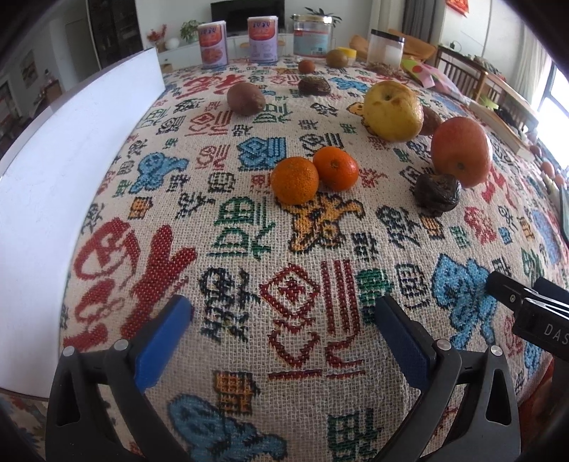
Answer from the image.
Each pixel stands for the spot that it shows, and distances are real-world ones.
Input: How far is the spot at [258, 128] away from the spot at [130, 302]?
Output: 0.191 meters
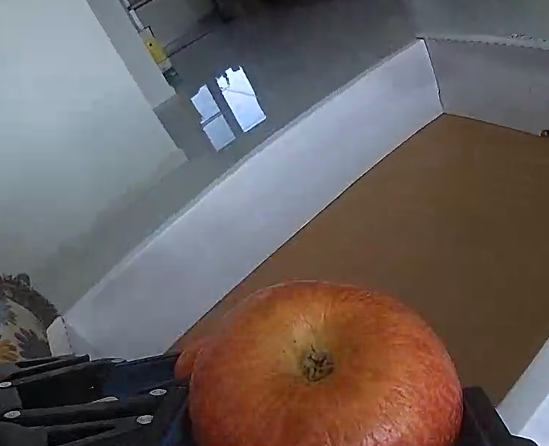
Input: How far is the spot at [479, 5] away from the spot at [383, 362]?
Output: 2.871 meters
